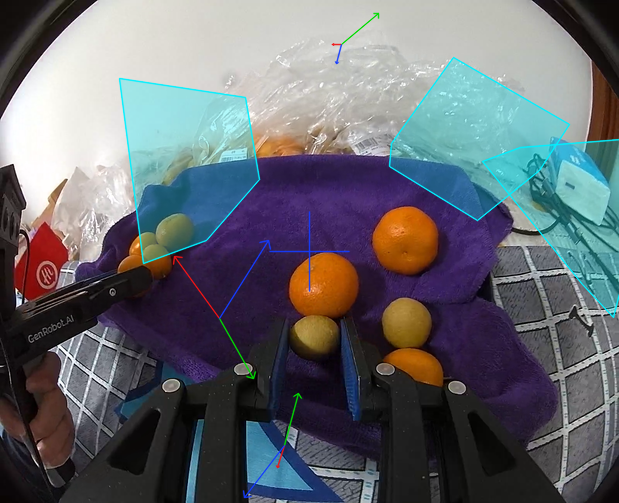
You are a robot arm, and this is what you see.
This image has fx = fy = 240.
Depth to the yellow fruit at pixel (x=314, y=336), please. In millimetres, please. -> Around 106mm.
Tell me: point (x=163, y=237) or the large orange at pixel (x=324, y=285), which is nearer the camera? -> The large orange at pixel (x=324, y=285).
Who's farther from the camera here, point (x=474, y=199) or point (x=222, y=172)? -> Point (x=222, y=172).
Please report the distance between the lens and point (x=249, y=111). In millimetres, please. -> Around 280mm.
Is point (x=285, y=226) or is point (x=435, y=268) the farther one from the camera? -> Point (x=285, y=226).
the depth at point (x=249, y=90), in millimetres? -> Around 256mm.
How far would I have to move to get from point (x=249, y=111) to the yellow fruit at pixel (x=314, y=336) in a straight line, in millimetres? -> Around 318mm.
